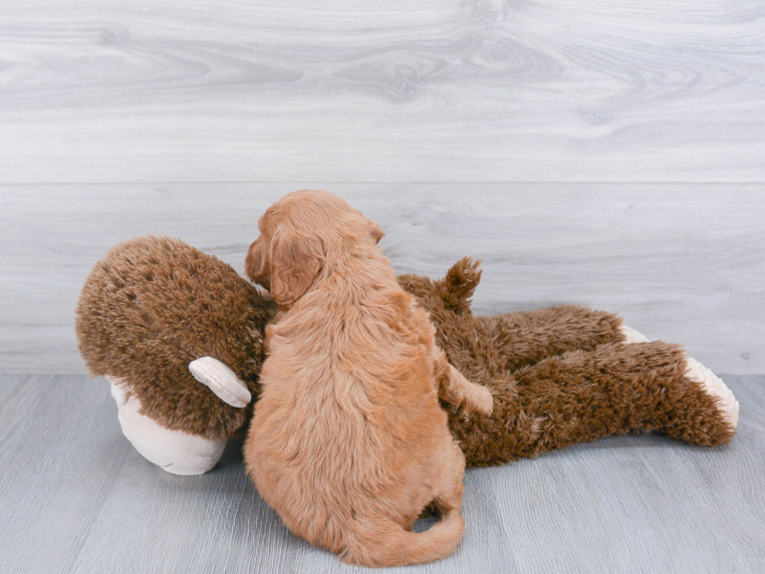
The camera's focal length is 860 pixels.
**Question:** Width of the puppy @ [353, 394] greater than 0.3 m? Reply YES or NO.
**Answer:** NO.

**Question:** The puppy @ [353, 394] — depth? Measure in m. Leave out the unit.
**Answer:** 0.524

